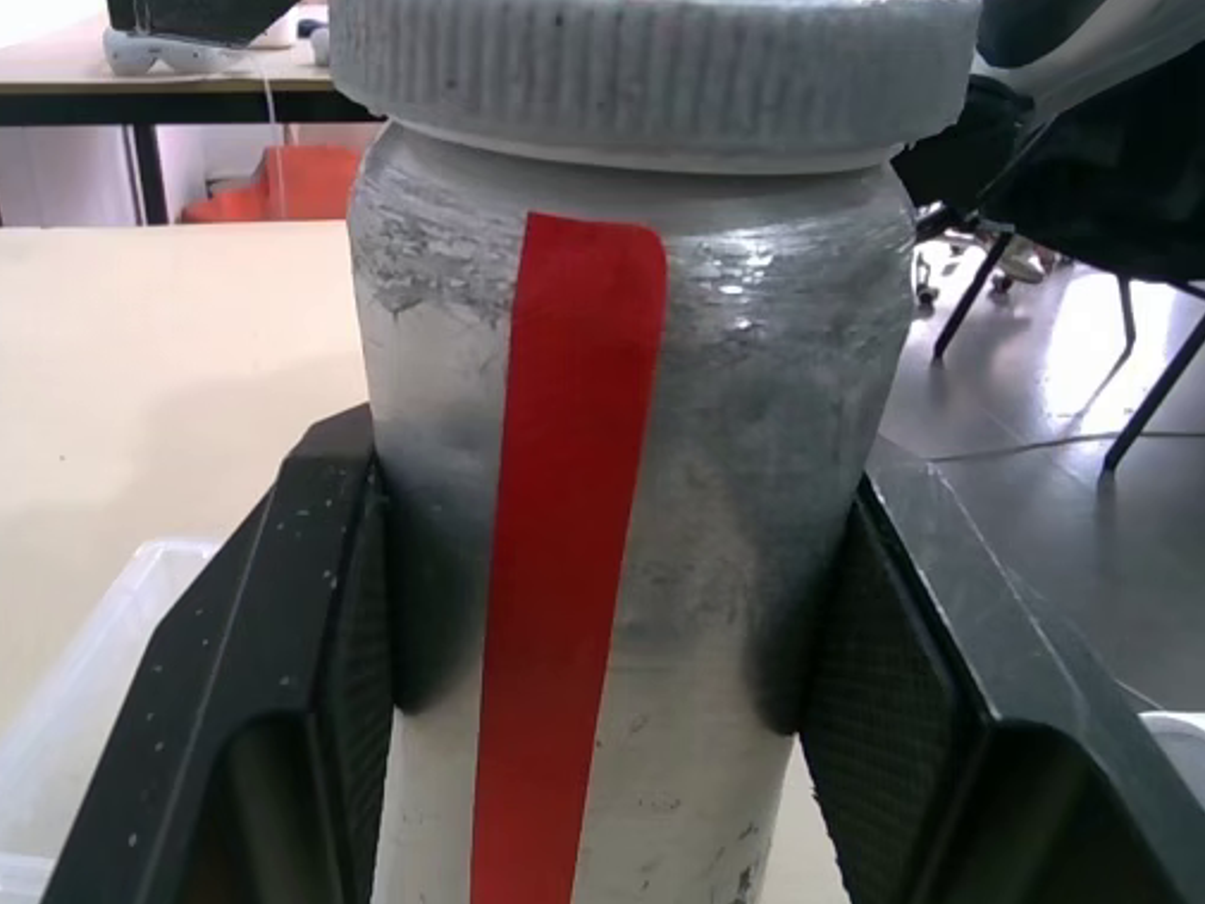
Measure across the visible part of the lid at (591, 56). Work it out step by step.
Actual span ~ 4.6 cm
Edge pixels: (331, 49), (968, 68)
Span in pixels = sqrt((968 - 331)**2 + (68 - 49)**2) = 637 px
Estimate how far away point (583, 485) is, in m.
0.065
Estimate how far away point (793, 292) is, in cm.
6.2
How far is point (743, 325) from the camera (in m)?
0.062
